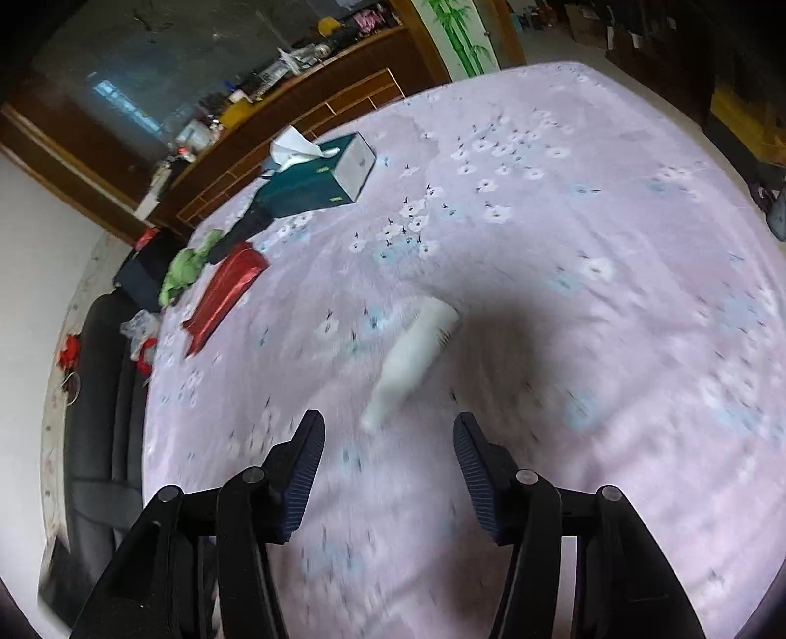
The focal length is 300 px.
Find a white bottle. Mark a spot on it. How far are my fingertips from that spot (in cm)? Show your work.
Where the fingertips would meet: at (390, 422), depth ≈ 12.9 cm
White bottle: at (413, 359), depth ≈ 19.5 cm
Forward = object depth - fingertip depth = 19.5 - 12.9 = 6.6 cm
Right of the fingertips ≈ 1.6 cm
Down from the fingertips ≈ -2.3 cm
Straight-line distance = √(forward² + right² + down²) = √(6.6² + 1.6² + (-2.3)²) = 7.2 cm
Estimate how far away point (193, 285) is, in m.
0.463
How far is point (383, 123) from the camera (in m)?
0.380
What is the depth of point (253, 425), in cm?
27.0
